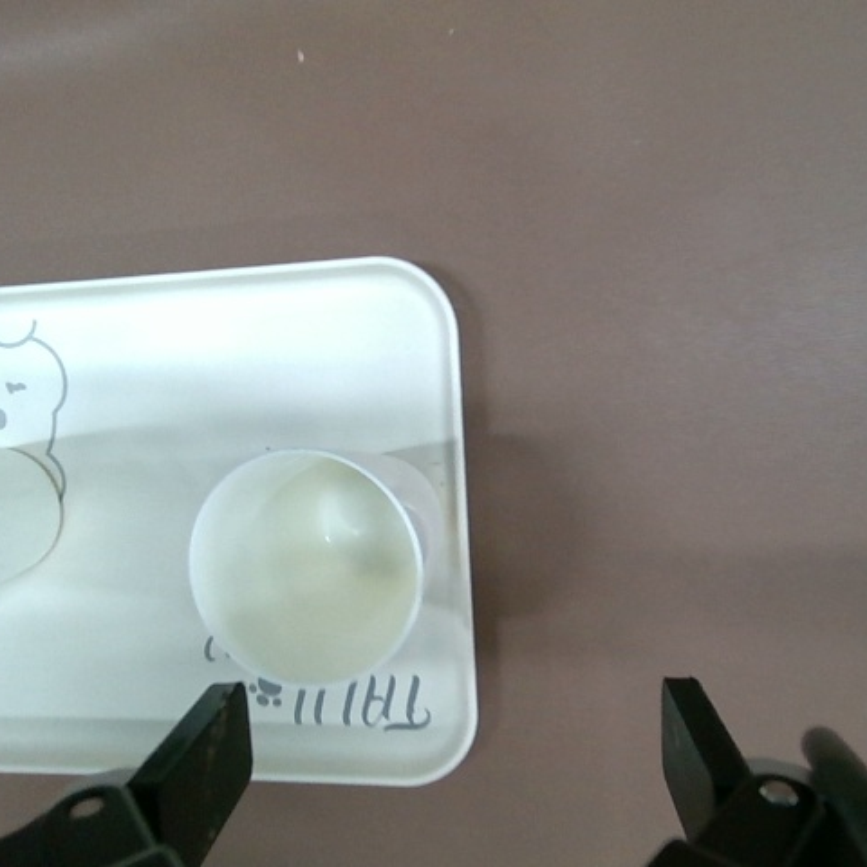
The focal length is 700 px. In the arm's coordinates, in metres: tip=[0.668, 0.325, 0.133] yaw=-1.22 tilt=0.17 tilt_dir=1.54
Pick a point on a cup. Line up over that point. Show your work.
Cup: pixel (313, 542)
Spot straight below the gripper: (522, 560)
Offset right in the image ≈ -0.091 m
Offset up in the image ≈ 0.008 m
Image right, in the arm's axes = (cos(yaw), sin(yaw)) = (cos(-1.22), sin(-1.22)) = (0.344, -0.939)
Image up, in the arm's axes = (-sin(yaw), cos(yaw)) = (0.939, 0.344)
Move = offset right · image right + offset up · image up = -0.091 · (0.344, -0.939) + 0.008 · (0.939, 0.344) = (-0.024, 0.088) m
Target = tip + move = (0.668, 0.325) + (-0.024, 0.088) = (0.644, 0.413) m
Distance to move = √((-0.024)² + 0.088²) = 0.091 m
Lined up before the move (within 0.02 m)? 0.091 ≥ 0.02, so no
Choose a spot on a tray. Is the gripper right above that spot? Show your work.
Tray: pixel (161, 380)
Spot straight below the gripper: (522, 560)
Offset right in the image ≈ -0.160 m
Offset up in the image ≈ 0.079 m
Image right, in the arm's axes = (cos(yaw), sin(yaw)) = (cos(-1.22), sin(-1.22)) = (0.344, -0.939)
Image up, in the arm's axes = (-sin(yaw), cos(yaw)) = (0.939, 0.344)
Move = offset right · image right + offset up · image up = -0.160 · (0.344, -0.939) + 0.079 · (0.939, 0.344) = (0.019, 0.177) m
Target = tip + move = (0.668, 0.325) + (0.019, 0.177) = (0.687, 0.502) m
Distance to move = √(0.019² + 0.177²) = 0.178 m
Lined up (within 0.02 m)? 0.178 ≥ 0.02, so no
